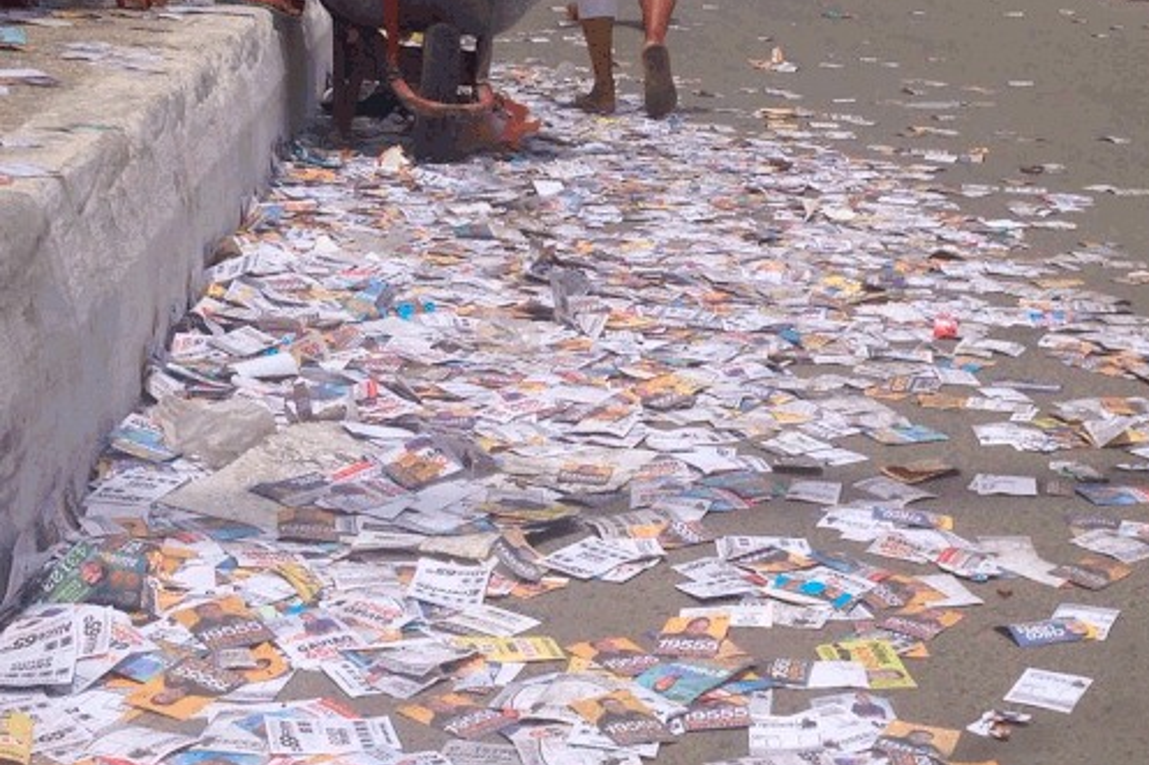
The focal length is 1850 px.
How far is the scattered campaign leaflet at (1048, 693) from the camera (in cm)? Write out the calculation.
Opposite edges: (1003, 698), (1092, 681)
Physical span ≈ 12.9 cm
Span in the image = √((1092 − 1003)² + (698 − 681)²) = 91 px
Distance from the camera = focal length × physical span ÷ span in the image = 1850 × 12.9 ÷ 91 = 262.3 cm
